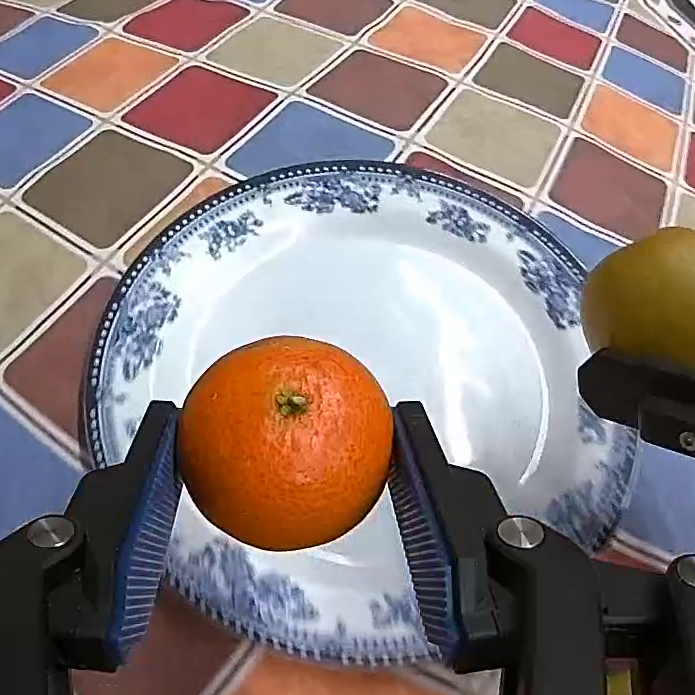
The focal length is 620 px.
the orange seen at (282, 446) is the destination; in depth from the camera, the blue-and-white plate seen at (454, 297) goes closer
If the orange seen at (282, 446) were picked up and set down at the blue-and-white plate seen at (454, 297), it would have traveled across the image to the right.
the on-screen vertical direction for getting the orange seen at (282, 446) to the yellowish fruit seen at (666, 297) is up
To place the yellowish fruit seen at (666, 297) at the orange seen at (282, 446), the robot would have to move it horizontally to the left in the image.
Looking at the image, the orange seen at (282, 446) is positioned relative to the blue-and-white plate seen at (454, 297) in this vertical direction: down.
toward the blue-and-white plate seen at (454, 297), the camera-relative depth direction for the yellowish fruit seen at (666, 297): farther
